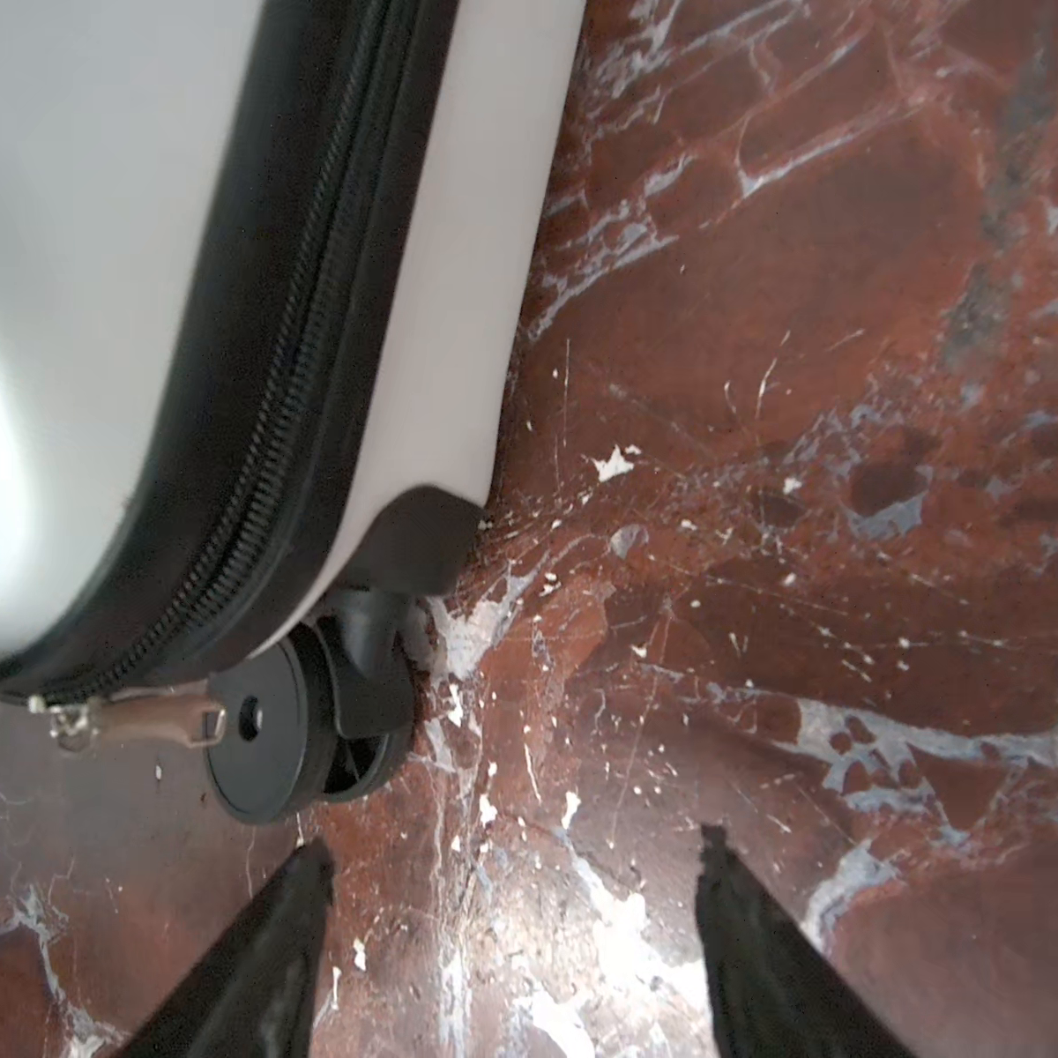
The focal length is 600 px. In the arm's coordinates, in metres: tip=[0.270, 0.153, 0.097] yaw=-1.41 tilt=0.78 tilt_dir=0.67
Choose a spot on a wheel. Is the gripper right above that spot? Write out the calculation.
Wheel: at (283, 741)
Going straight down, the gripper lands at: (632, 775)
Gap right in the image ~ -0.088 m
Gap up in the image ~ 0.010 m
Image right, in the arm's axes = (cos(yaw), sin(yaw)) = (cos(-1.41), sin(-1.41)) = (0.160, -0.987)
Image up, in the arm's axes = (-sin(yaw), cos(yaw)) = (0.987, 0.160)
Move = gap right * image right + gap up * image up = -0.088 * (0.160, -0.987) + 0.010 * (0.987, 0.160) = (-0.004, 0.088) m
Target = tip + move = (0.270, 0.153) + (-0.004, 0.088) = (0.266, 0.241) m
Distance to move = sqrt((-0.004)**2 + 0.088**2) = 0.088 m
Lined up (within 0.02 m)? 0.088 >= 0.02, so no
